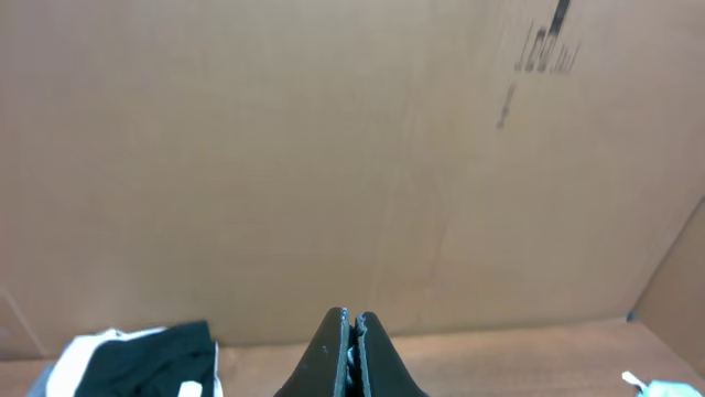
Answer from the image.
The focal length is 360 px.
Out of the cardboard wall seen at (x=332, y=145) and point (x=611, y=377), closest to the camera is the cardboard wall seen at (x=332, y=145).
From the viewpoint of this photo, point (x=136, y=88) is 0.492 metres away.
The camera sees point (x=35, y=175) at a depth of 0.529 metres.
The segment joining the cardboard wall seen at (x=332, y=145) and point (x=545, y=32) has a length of 0.390 metres.
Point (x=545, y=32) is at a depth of 0.572 metres.
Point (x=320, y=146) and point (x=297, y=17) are 0.192 metres apart.
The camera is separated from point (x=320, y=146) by 0.587 metres.
